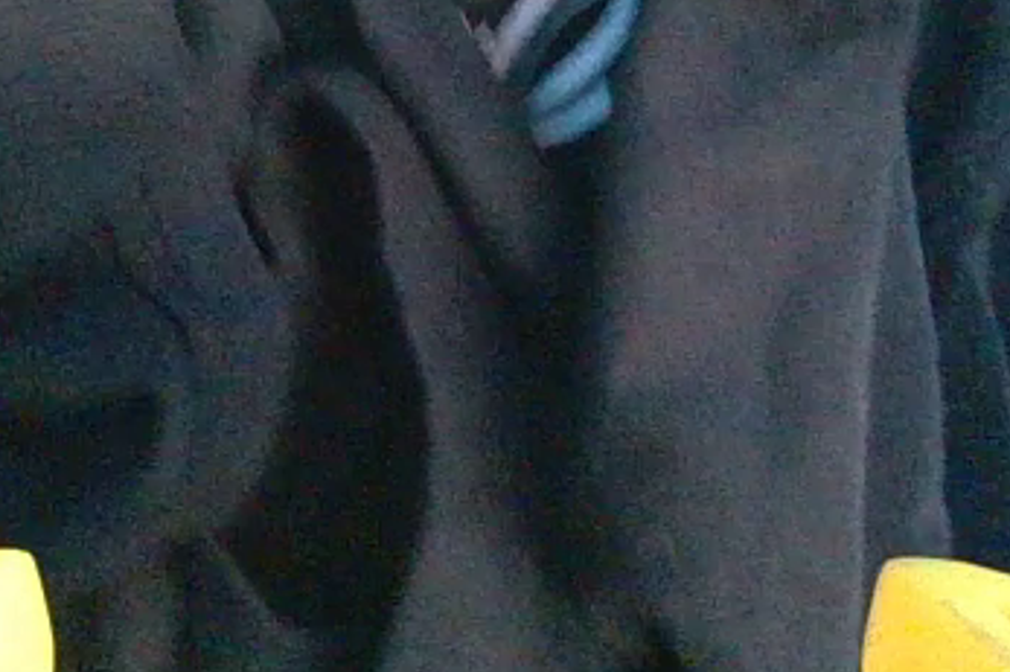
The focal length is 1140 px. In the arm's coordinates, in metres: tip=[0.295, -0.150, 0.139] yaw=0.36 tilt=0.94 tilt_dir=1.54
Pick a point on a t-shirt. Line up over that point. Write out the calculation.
T-shirt: pixel (732, 260)
Where the gripper would land: (185, 623)
Gap right in the picture ≈ 0.078 m
Gap up in the picture ≈ 0.058 m
Picture right, in the arm's axes = (cos(yaw), sin(yaw)) = (cos(0.36), sin(0.36)) = (0.936, 0.352)
Picture up, in the arm's axes = (-sin(yaw), cos(yaw)) = (-0.352, 0.936)
Move = gap right × picture right + gap up × picture up = 0.078 × (0.936, 0.352) + 0.058 × (-0.352, 0.936) = (0.053, 0.082) m
New position = tip + move = (0.295, -0.150) + (0.053, 0.082) = (0.348, -0.068) m
Distance to move = √(0.053² + 0.082²) = 0.098 m
Already lined up (within 0.02 m)? 0.098 ≥ 0.02, so no
